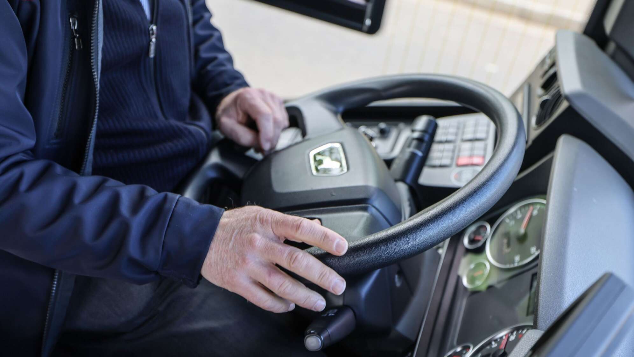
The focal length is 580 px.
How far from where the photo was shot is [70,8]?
2.19 ft

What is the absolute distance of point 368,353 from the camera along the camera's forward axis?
2.56 feet

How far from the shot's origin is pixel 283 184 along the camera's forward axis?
793 millimetres

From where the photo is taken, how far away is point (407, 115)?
4.16 ft

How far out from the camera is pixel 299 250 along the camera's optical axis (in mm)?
582

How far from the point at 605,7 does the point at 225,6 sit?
4.80 feet

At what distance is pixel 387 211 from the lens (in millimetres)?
742

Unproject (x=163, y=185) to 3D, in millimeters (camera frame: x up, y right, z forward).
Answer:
(-11, -232, 872)

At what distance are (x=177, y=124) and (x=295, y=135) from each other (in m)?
0.26

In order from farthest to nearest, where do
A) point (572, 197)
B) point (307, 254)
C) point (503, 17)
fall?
point (503, 17) > point (572, 197) > point (307, 254)

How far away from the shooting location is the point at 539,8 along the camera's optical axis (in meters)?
2.10

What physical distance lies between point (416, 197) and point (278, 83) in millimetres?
1368

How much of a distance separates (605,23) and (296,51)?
127 cm

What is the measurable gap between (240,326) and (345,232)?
0.70 feet

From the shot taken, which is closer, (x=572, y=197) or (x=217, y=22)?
(x=572, y=197)

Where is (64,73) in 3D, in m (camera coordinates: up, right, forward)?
(0.12, -0.30, 0.68)

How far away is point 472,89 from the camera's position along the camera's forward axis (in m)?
0.83

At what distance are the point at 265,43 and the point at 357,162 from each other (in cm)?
152

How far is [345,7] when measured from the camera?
3.26 ft

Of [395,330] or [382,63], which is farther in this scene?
[382,63]

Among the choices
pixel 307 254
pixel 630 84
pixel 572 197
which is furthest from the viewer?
pixel 630 84

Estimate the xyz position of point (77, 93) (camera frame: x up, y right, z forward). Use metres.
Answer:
(0.10, -0.29, 0.70)

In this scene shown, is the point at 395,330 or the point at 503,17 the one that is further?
the point at 503,17
